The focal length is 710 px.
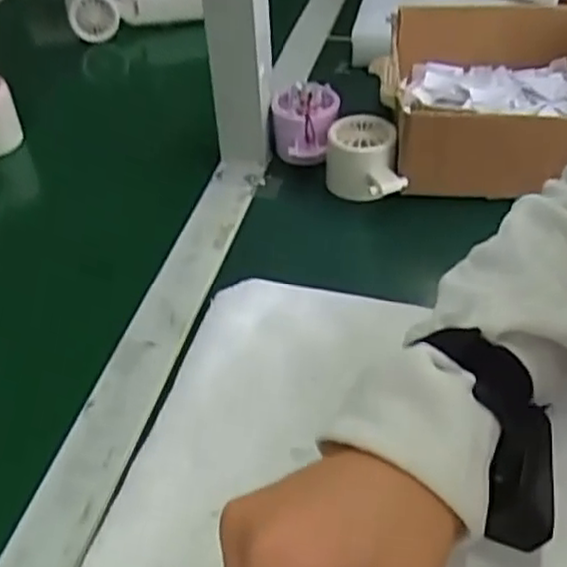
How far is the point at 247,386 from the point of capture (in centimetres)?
41.5

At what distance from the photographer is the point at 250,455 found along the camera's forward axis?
383 mm

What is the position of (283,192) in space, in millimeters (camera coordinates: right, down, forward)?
(0, -73, 583)

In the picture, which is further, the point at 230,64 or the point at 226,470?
the point at 230,64

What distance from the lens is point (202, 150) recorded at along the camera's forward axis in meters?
0.89

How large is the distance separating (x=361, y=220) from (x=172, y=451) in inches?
10.73

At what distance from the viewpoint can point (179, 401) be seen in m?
0.41

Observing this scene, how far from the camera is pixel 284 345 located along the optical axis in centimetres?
43.5

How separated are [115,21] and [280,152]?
0.31m

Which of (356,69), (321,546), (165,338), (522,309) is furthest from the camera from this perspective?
(356,69)

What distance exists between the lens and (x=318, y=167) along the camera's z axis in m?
0.61

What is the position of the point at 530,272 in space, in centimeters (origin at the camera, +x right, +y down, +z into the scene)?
(12.0, -0.5, 34.8)

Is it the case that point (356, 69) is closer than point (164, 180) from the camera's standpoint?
Yes

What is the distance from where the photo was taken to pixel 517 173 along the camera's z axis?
0.55m

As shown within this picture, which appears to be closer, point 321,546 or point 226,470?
point 321,546

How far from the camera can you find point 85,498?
1.233 feet

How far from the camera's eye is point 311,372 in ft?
1.36

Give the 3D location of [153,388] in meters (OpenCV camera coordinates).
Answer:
(-0.081, 0.065, 0.435)

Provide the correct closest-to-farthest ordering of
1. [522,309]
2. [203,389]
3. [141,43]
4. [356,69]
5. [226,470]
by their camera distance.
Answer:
[522,309] → [226,470] → [203,389] → [356,69] → [141,43]

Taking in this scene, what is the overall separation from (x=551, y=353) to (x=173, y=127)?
2.119ft

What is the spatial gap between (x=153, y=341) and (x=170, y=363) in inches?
0.84

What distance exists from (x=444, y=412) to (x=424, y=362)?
22 millimetres

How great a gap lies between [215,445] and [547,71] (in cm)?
47.0
